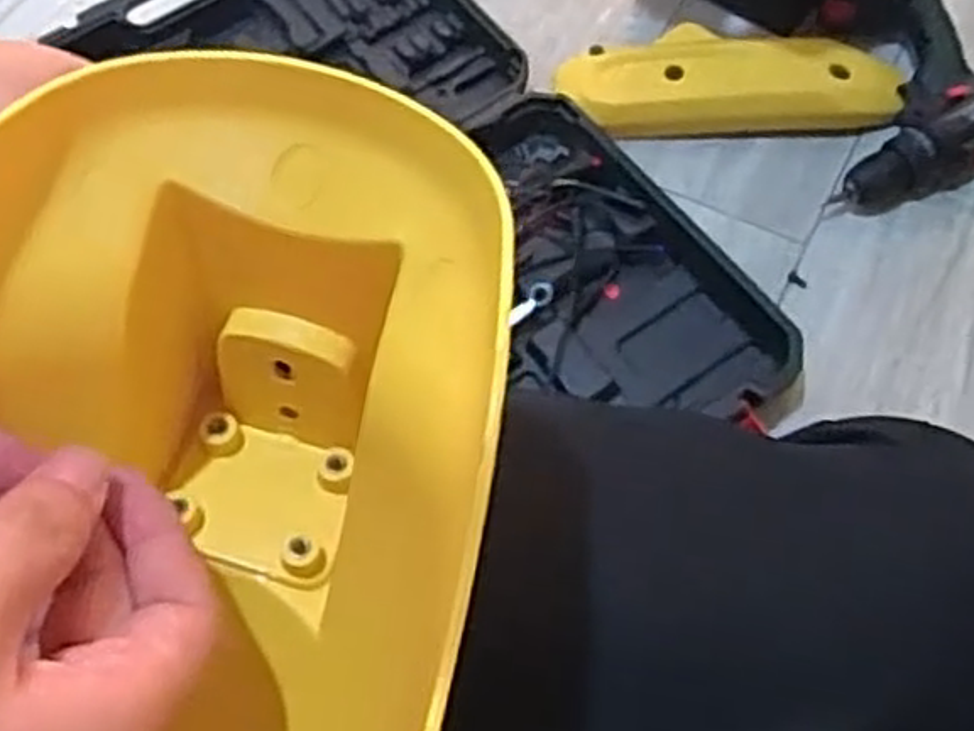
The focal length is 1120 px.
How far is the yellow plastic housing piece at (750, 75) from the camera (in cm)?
98.3
